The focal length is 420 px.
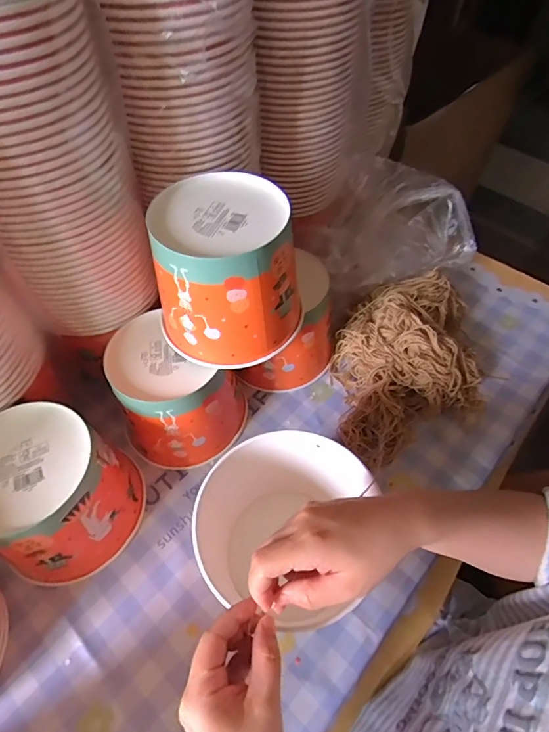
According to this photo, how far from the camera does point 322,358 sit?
0.610 m

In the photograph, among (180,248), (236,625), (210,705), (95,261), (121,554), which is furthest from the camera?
(121,554)

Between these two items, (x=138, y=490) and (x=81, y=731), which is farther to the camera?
(x=138, y=490)

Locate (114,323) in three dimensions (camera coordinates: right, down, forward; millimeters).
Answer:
(-182, -48, 480)

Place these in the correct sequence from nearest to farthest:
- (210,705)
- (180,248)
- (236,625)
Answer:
1. (210,705)
2. (236,625)
3. (180,248)

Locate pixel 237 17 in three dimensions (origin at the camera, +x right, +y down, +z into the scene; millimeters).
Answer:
(-31, -295, 357)

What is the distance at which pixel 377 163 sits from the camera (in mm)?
625

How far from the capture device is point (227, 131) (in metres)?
0.422

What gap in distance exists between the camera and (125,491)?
46.6cm

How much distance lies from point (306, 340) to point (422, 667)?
1.190ft

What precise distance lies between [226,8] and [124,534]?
1.680 ft

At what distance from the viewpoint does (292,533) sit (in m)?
0.280

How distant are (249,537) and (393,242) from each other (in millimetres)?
485

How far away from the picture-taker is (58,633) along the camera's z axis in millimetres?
430

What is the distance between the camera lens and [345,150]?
22.82 inches

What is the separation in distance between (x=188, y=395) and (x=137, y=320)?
12.5 cm

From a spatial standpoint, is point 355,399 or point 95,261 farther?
point 355,399

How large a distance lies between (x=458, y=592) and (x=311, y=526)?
1.242 ft

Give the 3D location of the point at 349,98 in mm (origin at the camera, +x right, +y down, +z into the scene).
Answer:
(96, -344, 543)

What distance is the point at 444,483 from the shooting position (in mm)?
528

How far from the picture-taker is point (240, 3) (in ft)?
1.167

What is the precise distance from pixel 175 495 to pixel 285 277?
296mm

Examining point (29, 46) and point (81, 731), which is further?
point (81, 731)
